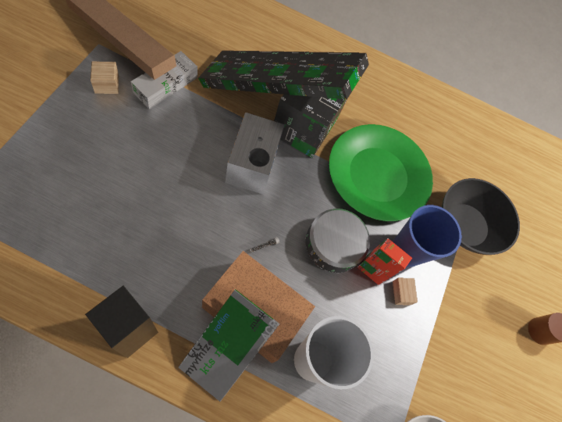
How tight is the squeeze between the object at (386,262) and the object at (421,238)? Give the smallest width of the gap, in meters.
0.02 m
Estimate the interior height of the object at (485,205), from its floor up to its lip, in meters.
0.04 m
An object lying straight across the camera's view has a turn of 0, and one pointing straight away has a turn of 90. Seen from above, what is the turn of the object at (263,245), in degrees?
25°
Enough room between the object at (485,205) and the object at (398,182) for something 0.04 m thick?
no
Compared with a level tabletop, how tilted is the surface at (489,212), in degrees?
51°
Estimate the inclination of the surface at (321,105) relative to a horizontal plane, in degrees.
0°
